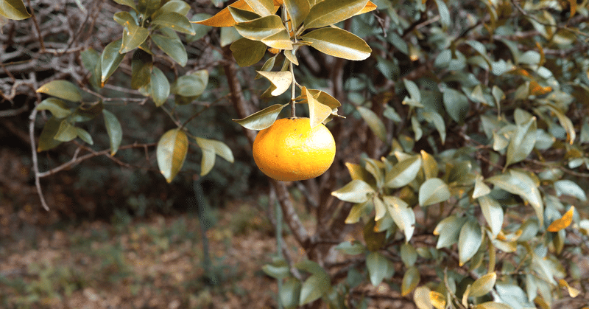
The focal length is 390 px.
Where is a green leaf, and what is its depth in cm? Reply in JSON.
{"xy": [338, 43], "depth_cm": 29.8}
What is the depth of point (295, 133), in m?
0.312
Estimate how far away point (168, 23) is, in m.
0.408
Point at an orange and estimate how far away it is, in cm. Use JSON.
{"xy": [294, 150], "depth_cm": 30.7}
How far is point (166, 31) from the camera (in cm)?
42.5
